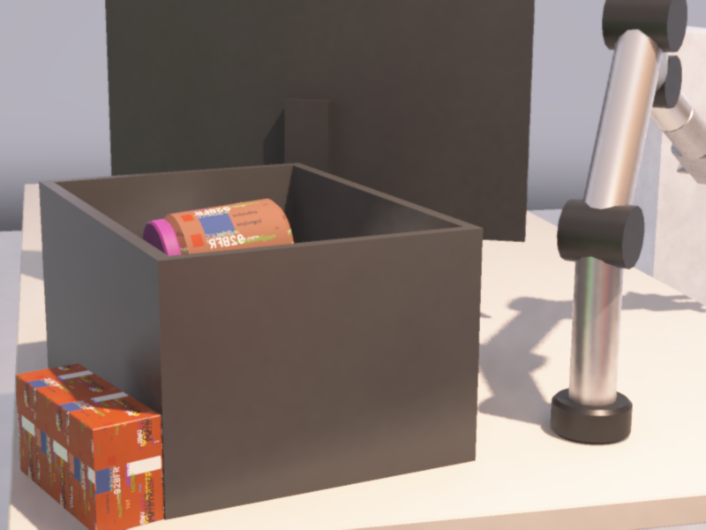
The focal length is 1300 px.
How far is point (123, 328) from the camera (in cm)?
113.1
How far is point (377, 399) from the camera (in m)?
1.140
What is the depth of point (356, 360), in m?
1.122
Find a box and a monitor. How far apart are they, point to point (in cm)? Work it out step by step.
Box: at (91, 447), depth ≈ 102.6 cm
Monitor: at (333, 95), depth ≈ 160.0 cm
Difference across the image ≈ 39.6 cm
Depth difference = 160.0 − 102.6 = 57.4 cm
Distance = √(difference across the image² + depth difference²) = √(39.6² + 57.4²) = 69.7 cm
